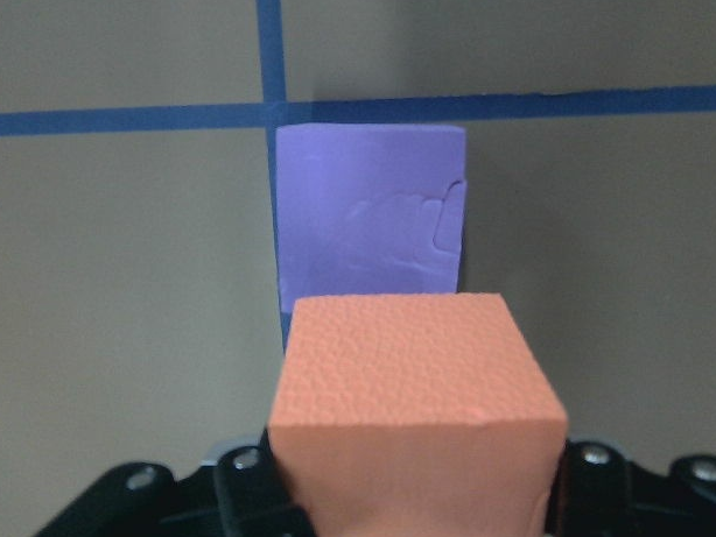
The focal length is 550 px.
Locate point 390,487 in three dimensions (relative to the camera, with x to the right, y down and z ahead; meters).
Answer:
(0.006, 0.044, 0.109)

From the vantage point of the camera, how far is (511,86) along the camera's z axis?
21.6cm

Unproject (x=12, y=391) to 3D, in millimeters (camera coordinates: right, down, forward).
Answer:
(-173, 62, 275)

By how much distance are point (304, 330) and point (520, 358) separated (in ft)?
0.17

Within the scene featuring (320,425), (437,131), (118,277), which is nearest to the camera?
(320,425)

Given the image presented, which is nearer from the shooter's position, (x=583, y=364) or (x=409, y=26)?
(x=409, y=26)

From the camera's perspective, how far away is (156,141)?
23.5cm

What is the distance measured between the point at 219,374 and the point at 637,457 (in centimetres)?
20.0

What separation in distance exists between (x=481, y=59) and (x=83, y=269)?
198 millimetres

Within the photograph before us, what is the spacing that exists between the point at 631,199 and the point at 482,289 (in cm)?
7.1

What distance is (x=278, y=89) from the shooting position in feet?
0.74

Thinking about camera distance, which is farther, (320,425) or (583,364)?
(583,364)

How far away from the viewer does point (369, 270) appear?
177 mm

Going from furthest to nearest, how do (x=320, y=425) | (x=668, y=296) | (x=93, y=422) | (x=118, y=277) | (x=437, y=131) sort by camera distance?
(x=93, y=422), (x=118, y=277), (x=668, y=296), (x=437, y=131), (x=320, y=425)

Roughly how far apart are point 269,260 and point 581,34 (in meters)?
0.16

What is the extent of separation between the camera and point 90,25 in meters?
0.23

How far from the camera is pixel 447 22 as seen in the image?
0.21 meters

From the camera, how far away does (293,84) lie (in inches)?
8.81

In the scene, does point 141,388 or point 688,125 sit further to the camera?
point 141,388

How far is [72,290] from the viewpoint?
0.843ft

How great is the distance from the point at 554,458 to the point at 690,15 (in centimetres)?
18.6

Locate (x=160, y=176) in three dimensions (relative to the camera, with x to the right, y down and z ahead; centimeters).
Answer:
(-8.6, -4.0, 23.9)

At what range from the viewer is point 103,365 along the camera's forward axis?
26.6 centimetres
